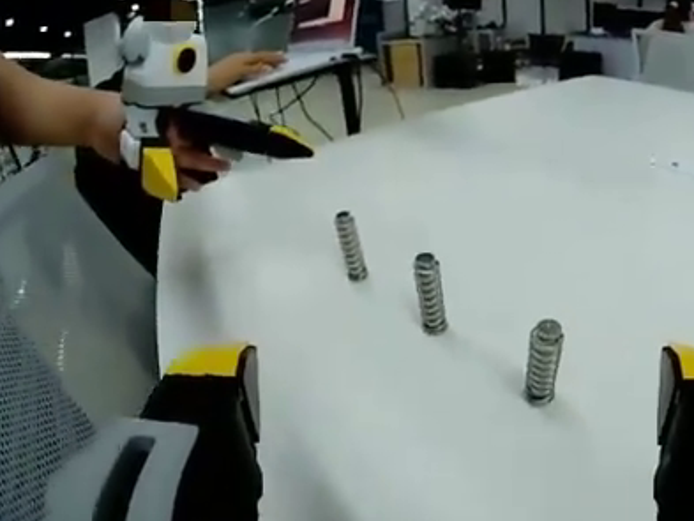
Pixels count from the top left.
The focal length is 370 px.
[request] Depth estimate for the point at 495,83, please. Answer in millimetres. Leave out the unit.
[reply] 4476
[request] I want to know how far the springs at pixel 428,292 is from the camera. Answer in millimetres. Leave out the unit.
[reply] 229
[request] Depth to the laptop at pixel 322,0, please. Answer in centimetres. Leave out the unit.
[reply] 66.2
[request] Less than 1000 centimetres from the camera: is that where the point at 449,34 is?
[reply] Yes.
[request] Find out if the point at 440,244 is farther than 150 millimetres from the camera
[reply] Yes.
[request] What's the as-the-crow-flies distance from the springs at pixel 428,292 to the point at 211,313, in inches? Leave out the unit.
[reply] 7.4
